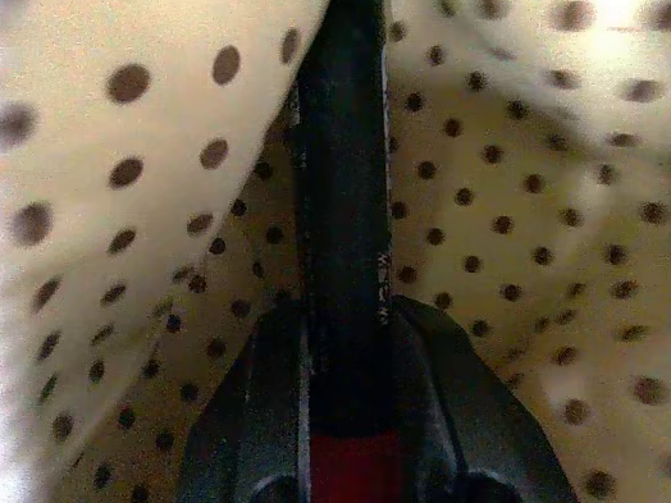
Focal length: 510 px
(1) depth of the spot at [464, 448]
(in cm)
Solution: 6.1 cm
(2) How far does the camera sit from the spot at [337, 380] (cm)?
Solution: 8.9 cm
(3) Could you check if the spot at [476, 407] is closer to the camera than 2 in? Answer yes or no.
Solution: no
